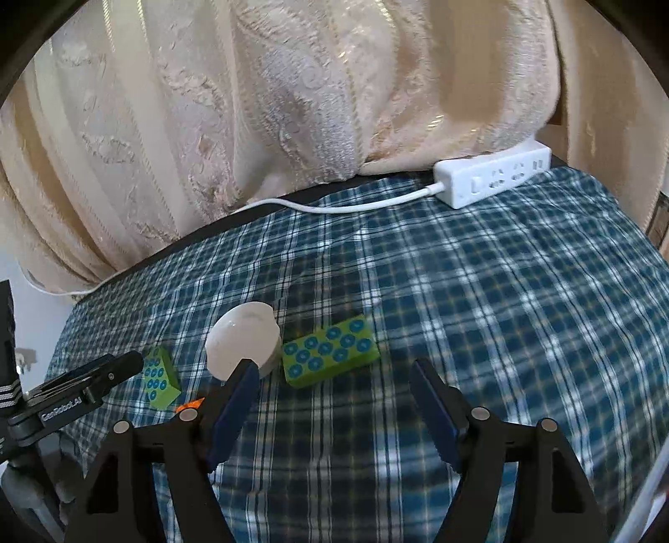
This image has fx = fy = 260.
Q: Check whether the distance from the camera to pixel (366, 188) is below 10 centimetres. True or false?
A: False
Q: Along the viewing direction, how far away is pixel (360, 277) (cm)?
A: 20.8 centimetres
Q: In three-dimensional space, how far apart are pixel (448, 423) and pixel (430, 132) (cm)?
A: 29.1 centimetres
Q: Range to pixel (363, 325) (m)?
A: 0.161 metres
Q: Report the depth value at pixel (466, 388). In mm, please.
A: 127 millimetres
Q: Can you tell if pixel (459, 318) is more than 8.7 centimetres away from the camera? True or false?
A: True
